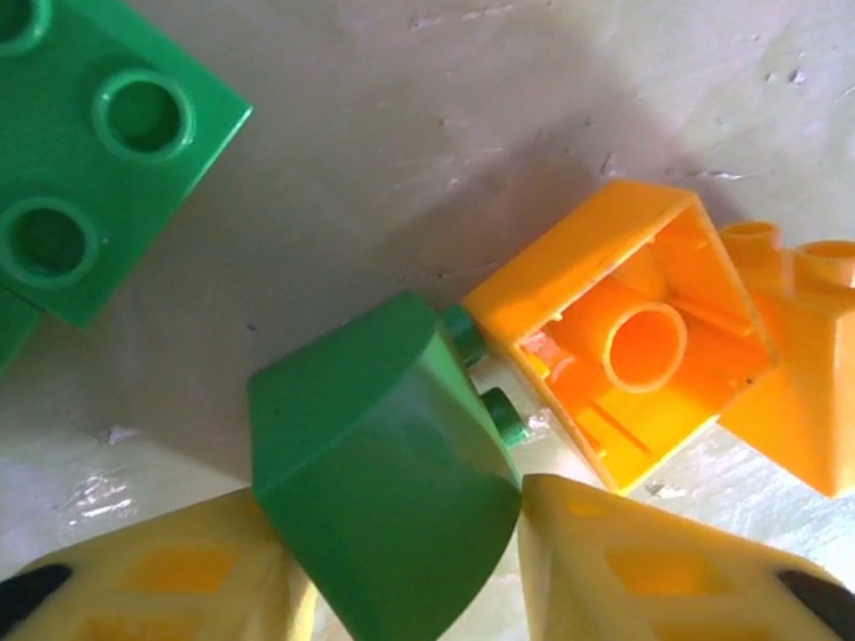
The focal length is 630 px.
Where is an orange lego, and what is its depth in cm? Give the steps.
Pixel: (622, 314)
Endpoints: (558, 225), (714, 418)
Apparent span = sqrt((714 - 558)^2 + (418 - 225)^2) = 248 px
True span ≈ 3.6 cm
Depth = focal length * true span / apparent span = 630 * 3.6 / 248 = 9.1 cm
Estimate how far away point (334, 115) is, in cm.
8.9
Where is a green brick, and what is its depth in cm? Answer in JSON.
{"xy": [61, 127], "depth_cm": 6.3}
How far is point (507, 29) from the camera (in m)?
0.093
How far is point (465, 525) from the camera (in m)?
0.078
